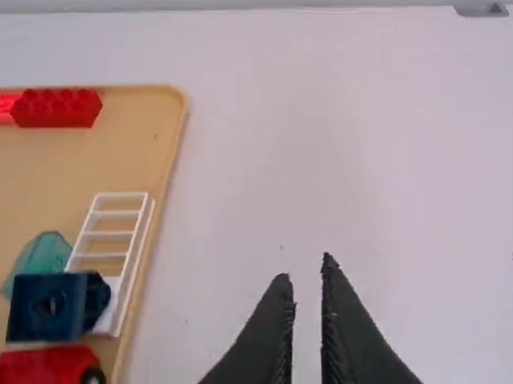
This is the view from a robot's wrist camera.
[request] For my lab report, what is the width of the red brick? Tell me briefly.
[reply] Edge to edge, the red brick spans 36 millimeters.
